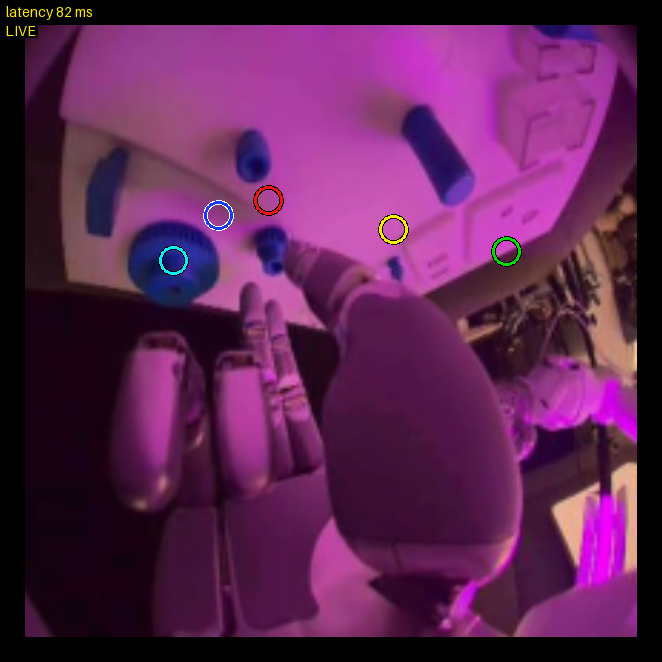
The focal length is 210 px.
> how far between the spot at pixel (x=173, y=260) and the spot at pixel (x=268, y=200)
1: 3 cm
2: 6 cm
2
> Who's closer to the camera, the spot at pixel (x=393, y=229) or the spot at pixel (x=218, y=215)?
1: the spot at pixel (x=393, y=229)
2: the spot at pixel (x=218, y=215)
2
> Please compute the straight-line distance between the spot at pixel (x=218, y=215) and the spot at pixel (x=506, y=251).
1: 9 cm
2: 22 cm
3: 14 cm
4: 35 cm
4
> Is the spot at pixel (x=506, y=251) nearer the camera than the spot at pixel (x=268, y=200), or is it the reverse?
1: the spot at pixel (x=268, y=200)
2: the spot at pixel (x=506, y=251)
1
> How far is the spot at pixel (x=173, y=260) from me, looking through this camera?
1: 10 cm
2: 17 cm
1
